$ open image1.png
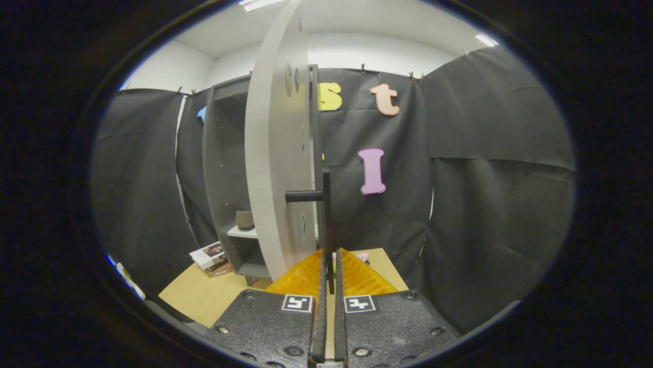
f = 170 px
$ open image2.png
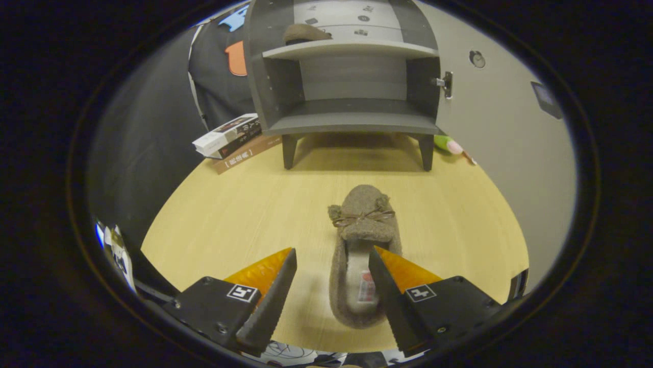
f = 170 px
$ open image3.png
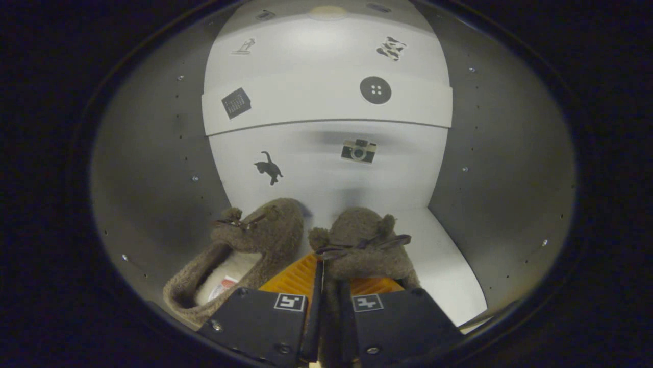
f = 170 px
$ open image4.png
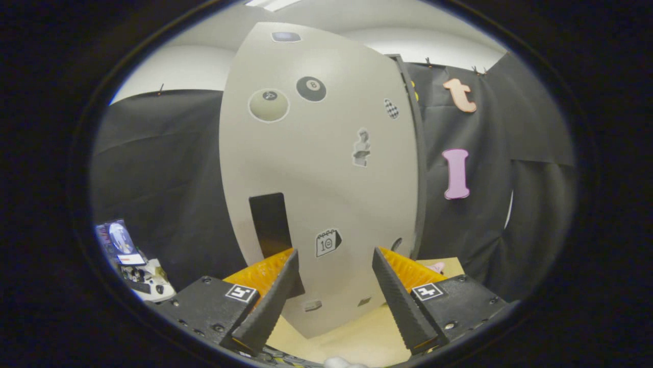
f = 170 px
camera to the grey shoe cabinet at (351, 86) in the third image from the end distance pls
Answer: 17.0 in
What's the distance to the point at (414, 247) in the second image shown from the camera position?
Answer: 9.2 in
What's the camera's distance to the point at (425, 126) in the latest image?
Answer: 33.4 in
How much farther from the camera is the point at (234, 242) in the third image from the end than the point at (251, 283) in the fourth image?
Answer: 7.3 in
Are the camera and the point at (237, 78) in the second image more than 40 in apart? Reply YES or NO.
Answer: NO
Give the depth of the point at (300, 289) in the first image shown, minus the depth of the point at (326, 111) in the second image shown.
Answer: -10.7 in
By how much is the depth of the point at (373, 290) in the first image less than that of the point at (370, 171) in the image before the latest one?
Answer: 5.6 in
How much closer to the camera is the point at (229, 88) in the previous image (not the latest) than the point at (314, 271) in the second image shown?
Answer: 3.2 in
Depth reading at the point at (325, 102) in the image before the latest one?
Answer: 6.4 in
